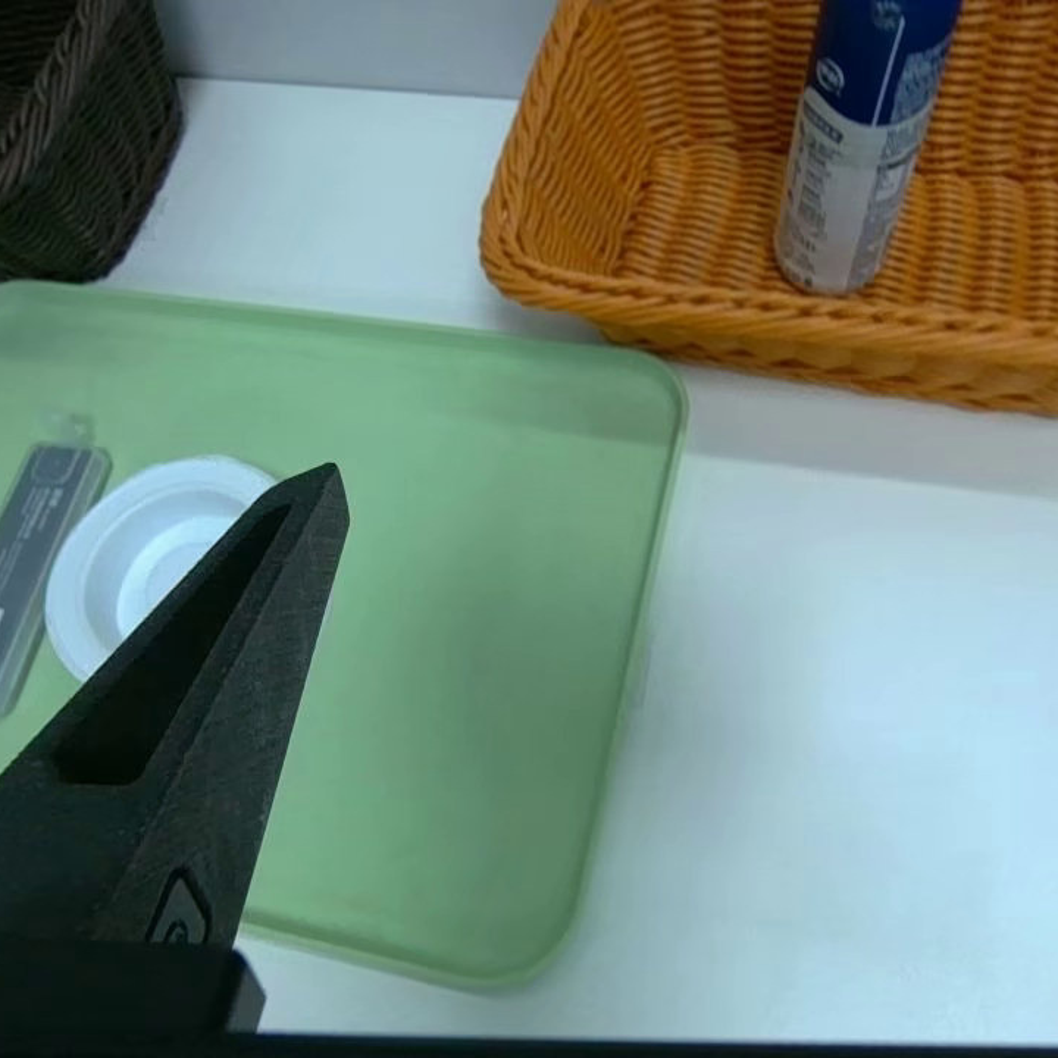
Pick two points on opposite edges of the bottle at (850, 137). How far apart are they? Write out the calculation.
Actual size ~ 4.7 cm
Endpoints: (795, 125), (917, 153)
Apparent size = sqrt((917 - 795)**2 + (153 - 125)**2) = 125 px
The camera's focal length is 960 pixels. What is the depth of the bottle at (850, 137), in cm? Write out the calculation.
Distance = focal length * actual size / apparent size = 960 * 4.7 / 125 = 36.1 cm
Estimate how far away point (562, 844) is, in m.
0.352
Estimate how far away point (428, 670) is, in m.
0.387
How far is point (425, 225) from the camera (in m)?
0.500
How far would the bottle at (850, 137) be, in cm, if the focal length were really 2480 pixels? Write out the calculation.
Distance = focal length * actual size / apparent size = 2480 * 4.7 / 125 = 93.2 cm
